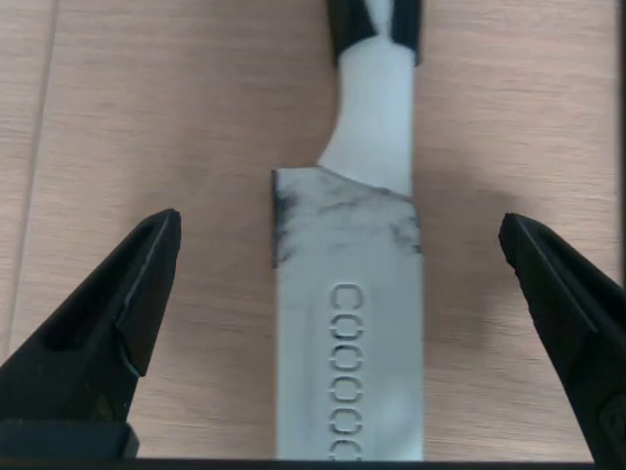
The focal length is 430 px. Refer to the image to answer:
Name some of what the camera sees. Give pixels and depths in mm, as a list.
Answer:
- knife (346,325): 126 mm

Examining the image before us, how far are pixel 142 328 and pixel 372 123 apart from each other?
94 millimetres

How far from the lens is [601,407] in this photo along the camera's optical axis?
0.269ft

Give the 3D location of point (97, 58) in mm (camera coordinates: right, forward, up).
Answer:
(-84, 164, 69)

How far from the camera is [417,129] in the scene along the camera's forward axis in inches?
6.26

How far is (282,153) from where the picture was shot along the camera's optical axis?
16.1cm

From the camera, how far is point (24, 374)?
68 mm

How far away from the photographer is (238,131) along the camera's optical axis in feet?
0.533

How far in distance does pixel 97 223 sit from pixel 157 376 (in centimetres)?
6.0

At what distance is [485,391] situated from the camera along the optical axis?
151 millimetres

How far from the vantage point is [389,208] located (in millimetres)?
131

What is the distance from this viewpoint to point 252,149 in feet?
0.530

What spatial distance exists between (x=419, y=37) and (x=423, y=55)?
1.8 cm

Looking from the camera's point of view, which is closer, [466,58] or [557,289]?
[557,289]

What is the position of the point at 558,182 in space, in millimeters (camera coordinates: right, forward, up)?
(93, 160, 20)

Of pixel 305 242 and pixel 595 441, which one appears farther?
pixel 305 242

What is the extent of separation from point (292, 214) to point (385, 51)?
63mm

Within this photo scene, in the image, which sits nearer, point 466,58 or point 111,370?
point 111,370
